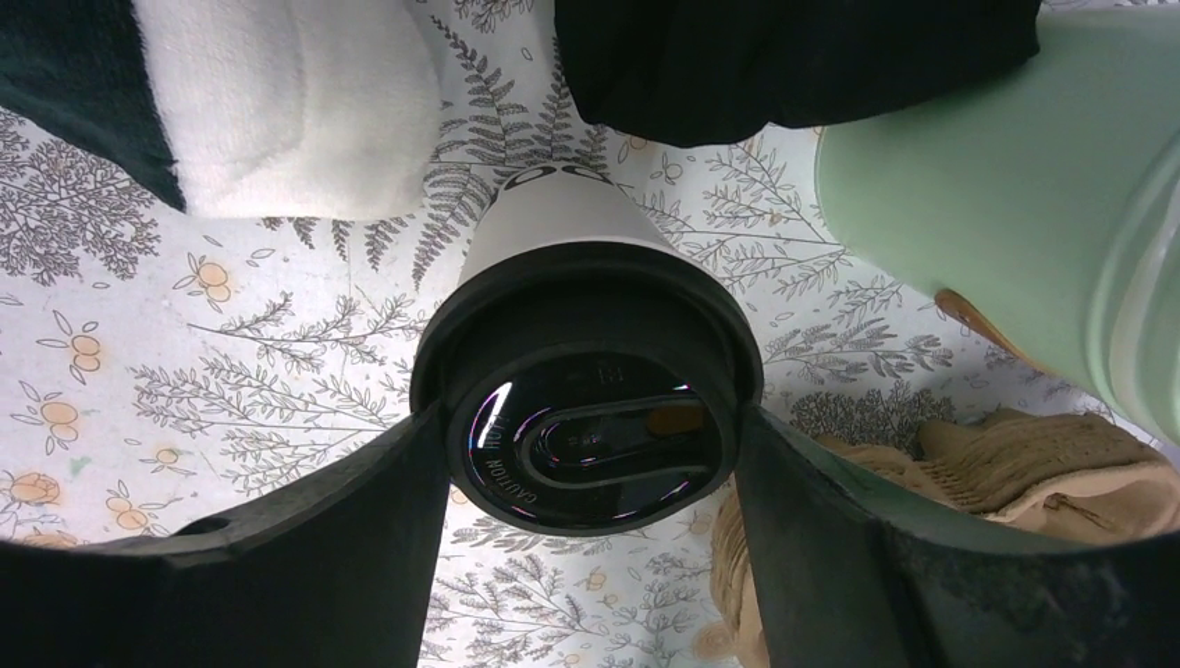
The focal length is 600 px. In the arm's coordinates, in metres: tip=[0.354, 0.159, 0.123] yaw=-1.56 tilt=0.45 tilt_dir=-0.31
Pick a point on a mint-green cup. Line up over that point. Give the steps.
Mint-green cup: pixel (997, 191)
Going straight down, the gripper lands at: (592, 415)
Error right in the picture ~ 0.118 m
Error up in the picture ~ 0.047 m
Picture right, in the arm's axes = (cos(yaw), sin(yaw)) = (cos(-1.56), sin(-1.56)) = (0.011, -1.000)
Picture up, in the arm's axes = (-sin(yaw), cos(yaw)) = (1.000, 0.011)
Move = error right * picture right + error up * picture up = 0.118 * (0.011, -1.000) + 0.047 * (1.000, 0.011) = (0.048, -0.117) m
Target = tip + move = (0.354, 0.159) + (0.048, -0.117) = (0.402, 0.042) m
Distance to move = sqrt(0.048**2 + (-0.117)**2) = 0.126 m
Lined up already (within 0.02 m)? 0.126 >= 0.02, so no
